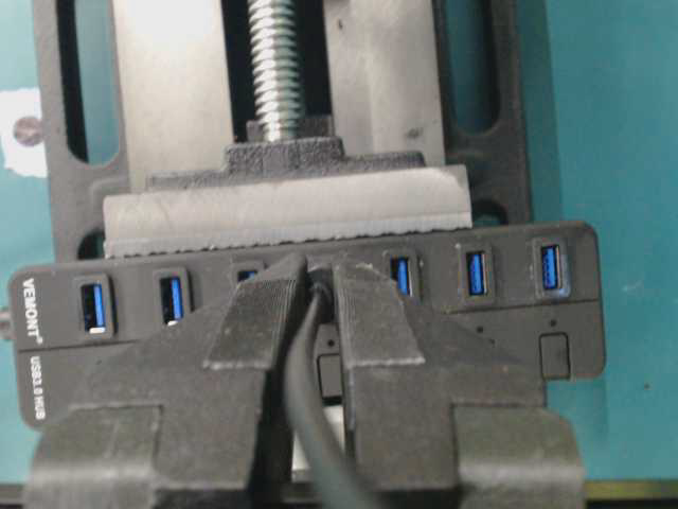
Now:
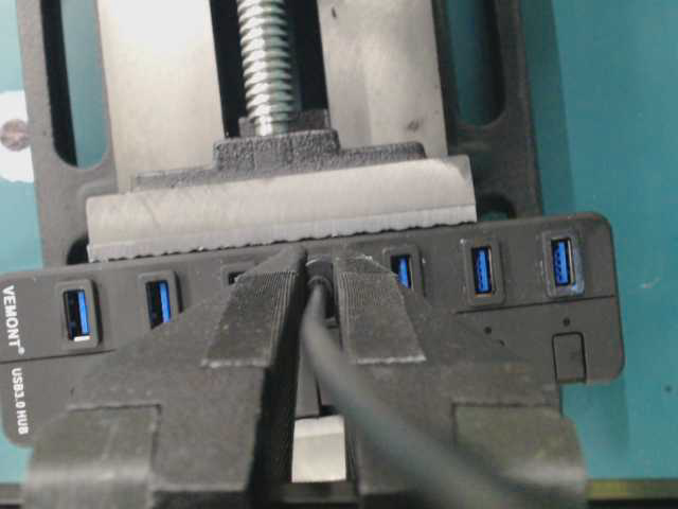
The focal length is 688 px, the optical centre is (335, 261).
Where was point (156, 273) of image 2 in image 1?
[169, 269]
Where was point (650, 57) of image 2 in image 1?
[639, 72]
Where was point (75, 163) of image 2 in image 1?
[87, 160]
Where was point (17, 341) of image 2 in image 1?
[36, 332]
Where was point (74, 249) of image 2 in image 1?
[85, 242]
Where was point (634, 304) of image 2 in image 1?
[616, 306]
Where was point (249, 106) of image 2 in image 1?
[258, 113]
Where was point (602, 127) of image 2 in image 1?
[591, 137]
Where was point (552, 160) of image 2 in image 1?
[543, 168]
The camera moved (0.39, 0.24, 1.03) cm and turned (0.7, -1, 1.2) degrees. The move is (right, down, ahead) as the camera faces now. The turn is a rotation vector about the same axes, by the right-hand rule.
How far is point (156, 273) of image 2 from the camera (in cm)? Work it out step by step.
In image 1: (169, 269)
Lens distortion: small
Without the rotation = (169, 269) rotated by (-0.7, 1, -1.2) degrees = (182, 281)
Shift in x = 182 - 156 = 26 px
Pixels from centre = 182 - 335 = -153 px
Depth = (focal length * move right - pixels from centre * move ahead) / shift = (688 * 0.39 - (-153) * 1.03) / 26 = (268.32 - (-157.59)) / 26 = 425.91 / 26 = 16.4 cm
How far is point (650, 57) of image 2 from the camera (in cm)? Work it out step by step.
In image 1: (639, 72)
Lens distortion: small
Without the rotation = (639, 72) rotated by (-0.7, 1, -1.2) degrees = (648, 73)
Shift in y = 73 - 57 = 16 px
Pixels from centre = 73 - 261 = -188 px
Depth = (focal length * move down - pixels from centre * move ahead) / shift = (688 * 0.24 - (-188) * 1.03) / 16 = (165.12 - (-193.64)) / 16 = 358.76 / 16 = 22.4 cm
